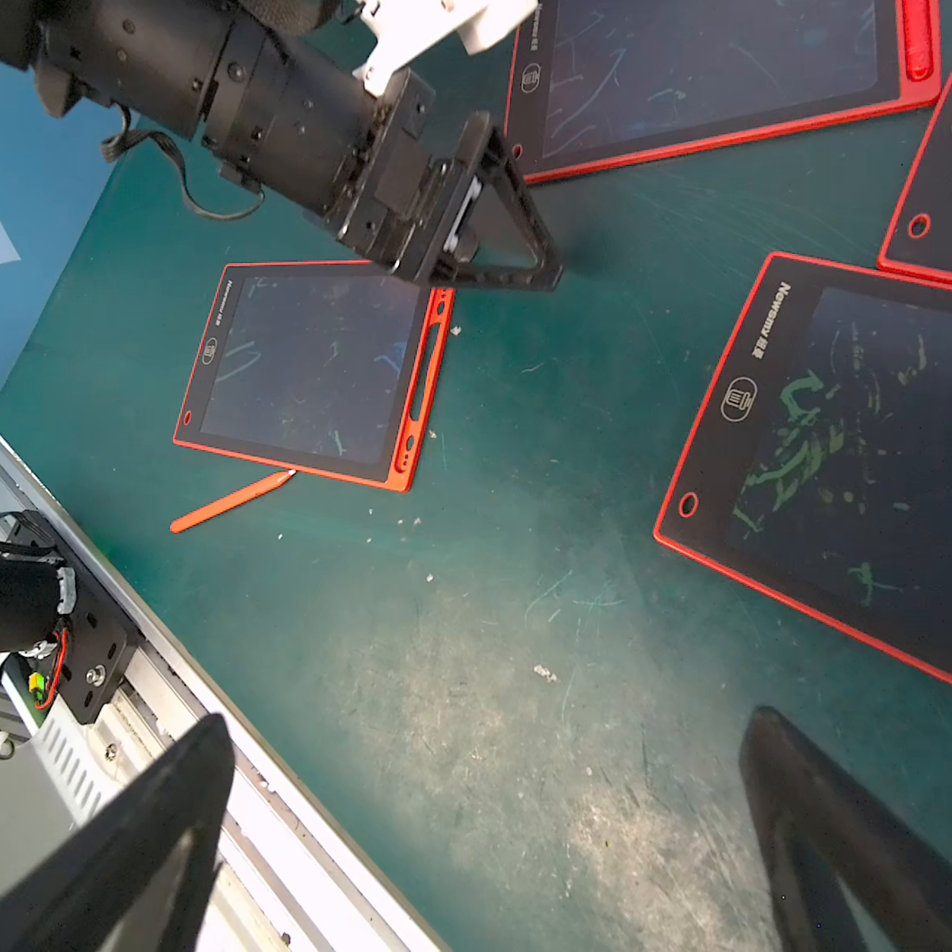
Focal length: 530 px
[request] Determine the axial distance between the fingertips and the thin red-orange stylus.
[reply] 263 millimetres.
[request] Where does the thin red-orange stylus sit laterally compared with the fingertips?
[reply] 180 millimetres to the left.
